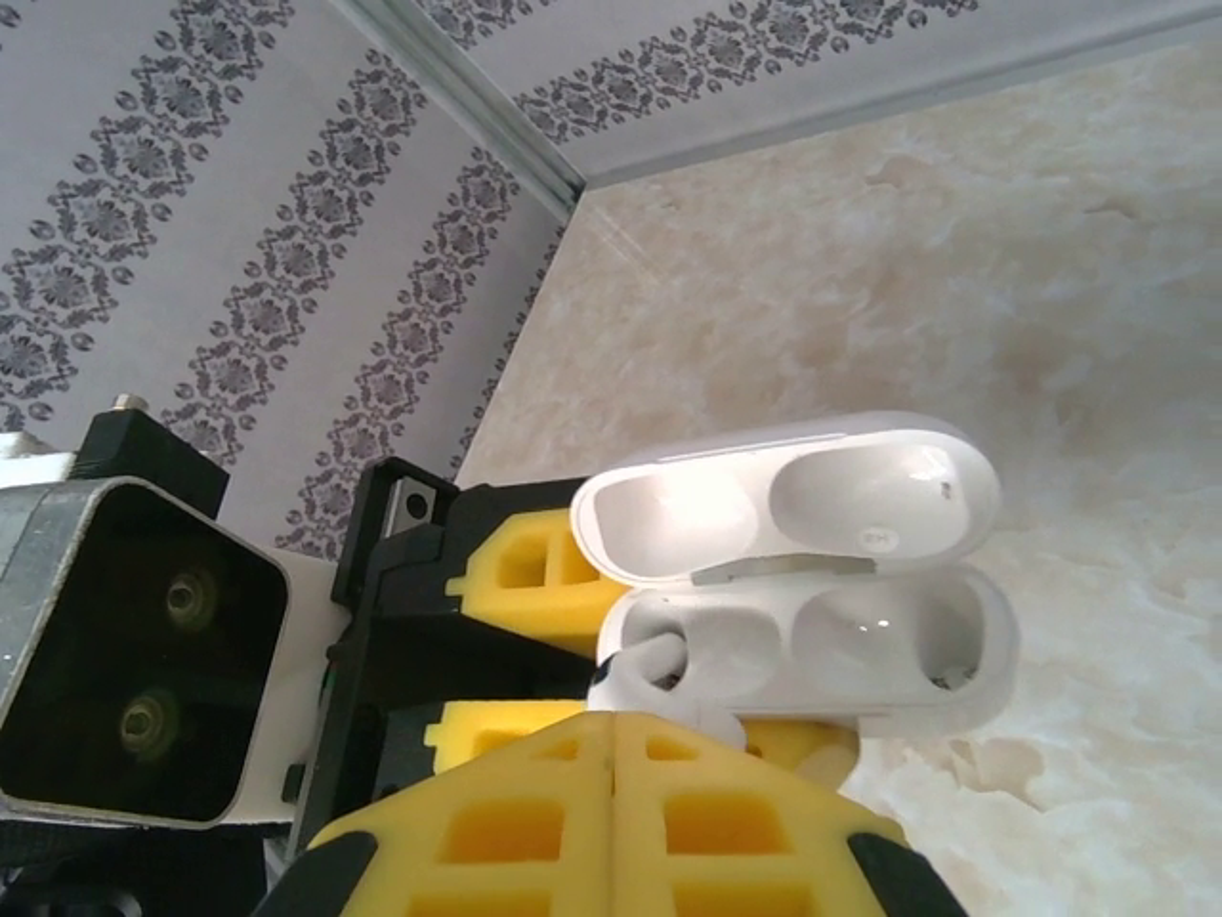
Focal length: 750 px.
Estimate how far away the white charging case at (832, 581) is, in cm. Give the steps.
Physical size ≈ 5.3 cm
Edges: (612, 610), (966, 565)
Size in pixels = sqrt((966 - 612)^2 + (610 - 565)^2) = 357 px
Depth = focal length * physical size / size in pixels = 750 * 5.3 / 357 = 11.1 cm
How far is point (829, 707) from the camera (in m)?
0.102
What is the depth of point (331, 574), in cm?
15.9
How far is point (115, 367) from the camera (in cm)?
58.4
